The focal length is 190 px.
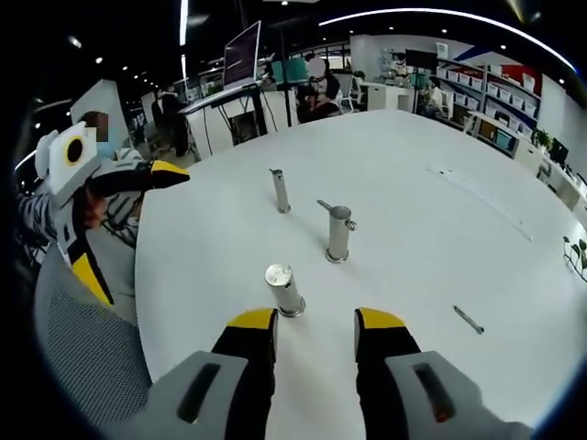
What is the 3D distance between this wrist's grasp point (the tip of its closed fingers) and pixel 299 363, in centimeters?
5.8

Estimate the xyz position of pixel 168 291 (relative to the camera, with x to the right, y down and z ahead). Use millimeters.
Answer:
(-173, 85, 190)

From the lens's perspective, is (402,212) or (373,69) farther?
(373,69)

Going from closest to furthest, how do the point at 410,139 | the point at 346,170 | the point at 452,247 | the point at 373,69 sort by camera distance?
the point at 452,247, the point at 346,170, the point at 410,139, the point at 373,69

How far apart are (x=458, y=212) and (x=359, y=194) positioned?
0.568ft

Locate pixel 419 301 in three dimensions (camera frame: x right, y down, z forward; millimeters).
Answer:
(116, 78, 162)

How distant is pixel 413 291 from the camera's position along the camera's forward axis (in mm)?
170

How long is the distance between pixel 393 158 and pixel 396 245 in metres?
0.256

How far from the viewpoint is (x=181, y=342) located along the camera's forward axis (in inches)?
5.67

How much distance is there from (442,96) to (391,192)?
4.508m

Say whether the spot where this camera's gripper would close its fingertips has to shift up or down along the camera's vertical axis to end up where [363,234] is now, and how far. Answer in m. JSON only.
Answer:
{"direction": "up", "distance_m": 0.049}

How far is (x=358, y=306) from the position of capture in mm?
169

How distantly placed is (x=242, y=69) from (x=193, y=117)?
1.360m

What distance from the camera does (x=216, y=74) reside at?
9.976ft

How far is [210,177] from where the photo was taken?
1.284 ft

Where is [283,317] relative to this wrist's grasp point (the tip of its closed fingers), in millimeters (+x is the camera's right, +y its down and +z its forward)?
(-24, 27, 42)

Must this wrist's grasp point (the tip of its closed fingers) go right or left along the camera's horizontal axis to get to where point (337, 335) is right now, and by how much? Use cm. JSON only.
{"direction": "right", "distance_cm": 2.4}

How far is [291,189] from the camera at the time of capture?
319 mm

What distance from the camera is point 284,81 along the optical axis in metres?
1.405

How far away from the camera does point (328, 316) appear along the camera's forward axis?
0.541ft

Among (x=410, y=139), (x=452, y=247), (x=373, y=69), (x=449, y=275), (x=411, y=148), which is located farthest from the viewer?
(x=373, y=69)

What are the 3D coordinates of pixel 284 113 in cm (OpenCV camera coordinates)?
(-22.5, -122.4, 188.7)

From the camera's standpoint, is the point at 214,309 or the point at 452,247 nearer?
the point at 214,309

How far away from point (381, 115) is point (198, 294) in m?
0.884

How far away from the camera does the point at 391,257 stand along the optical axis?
0.672 feet

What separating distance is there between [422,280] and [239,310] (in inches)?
7.66
